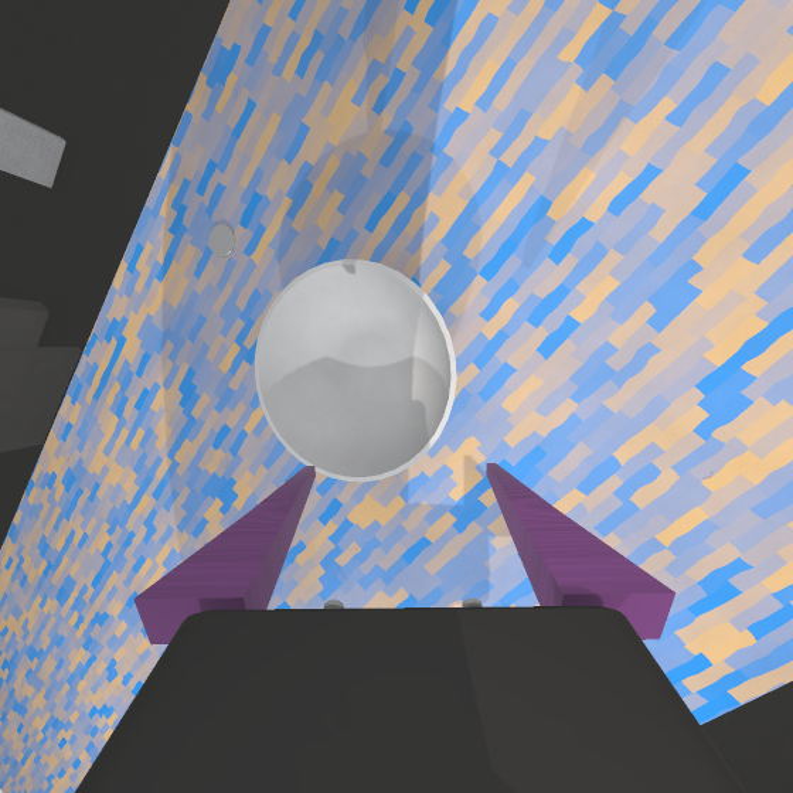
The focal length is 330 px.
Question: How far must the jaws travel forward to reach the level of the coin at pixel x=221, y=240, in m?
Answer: 0.144 m more.

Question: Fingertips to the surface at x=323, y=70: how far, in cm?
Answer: Around 26.5 cm, I'd say.

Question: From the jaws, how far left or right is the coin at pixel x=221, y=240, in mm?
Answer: About 141 mm left.

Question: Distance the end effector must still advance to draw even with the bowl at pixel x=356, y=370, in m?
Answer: 0.087 m in the pointing direction.

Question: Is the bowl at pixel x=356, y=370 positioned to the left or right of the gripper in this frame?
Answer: I'm going with left.

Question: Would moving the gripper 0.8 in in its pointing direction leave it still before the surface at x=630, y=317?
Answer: yes

